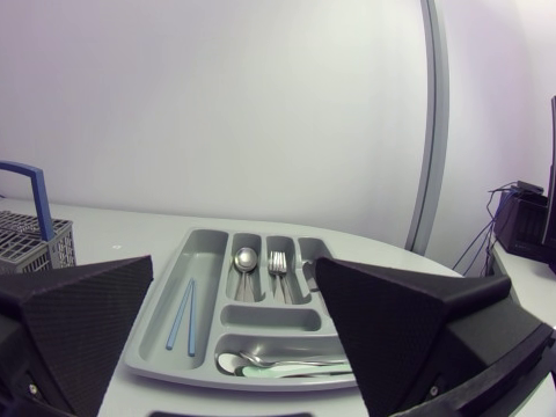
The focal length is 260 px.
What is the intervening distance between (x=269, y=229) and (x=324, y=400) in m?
0.540

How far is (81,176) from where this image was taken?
2.231 feet

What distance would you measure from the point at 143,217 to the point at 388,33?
1.038 metres

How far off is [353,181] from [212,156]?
46.4 centimetres

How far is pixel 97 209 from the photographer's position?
0.703 meters

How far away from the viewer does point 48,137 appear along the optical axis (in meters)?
0.613

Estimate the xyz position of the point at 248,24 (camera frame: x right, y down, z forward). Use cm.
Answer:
(-6.9, -55.3, 65.3)

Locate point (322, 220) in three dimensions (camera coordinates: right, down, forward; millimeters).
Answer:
(149, 41, 873)

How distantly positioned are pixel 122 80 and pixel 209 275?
2.086 ft

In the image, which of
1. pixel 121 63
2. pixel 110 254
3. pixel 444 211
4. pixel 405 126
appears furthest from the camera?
pixel 444 211

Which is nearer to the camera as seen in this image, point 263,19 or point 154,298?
point 154,298

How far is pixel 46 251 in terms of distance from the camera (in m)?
0.219

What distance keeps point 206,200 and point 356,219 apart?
1.665 ft

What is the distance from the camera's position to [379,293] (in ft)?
0.224

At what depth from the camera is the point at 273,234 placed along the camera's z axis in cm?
54.4

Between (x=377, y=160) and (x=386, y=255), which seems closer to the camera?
(x=386, y=255)

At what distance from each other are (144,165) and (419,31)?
44.30 inches

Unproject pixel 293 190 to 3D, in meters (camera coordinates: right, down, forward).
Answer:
(0.049, -0.056, 0.825)

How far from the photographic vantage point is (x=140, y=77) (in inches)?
25.08

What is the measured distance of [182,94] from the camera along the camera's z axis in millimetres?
680

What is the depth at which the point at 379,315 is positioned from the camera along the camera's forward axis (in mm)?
67

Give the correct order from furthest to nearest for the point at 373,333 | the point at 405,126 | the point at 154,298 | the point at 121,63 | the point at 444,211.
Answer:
the point at 444,211 > the point at 405,126 > the point at 121,63 > the point at 154,298 > the point at 373,333
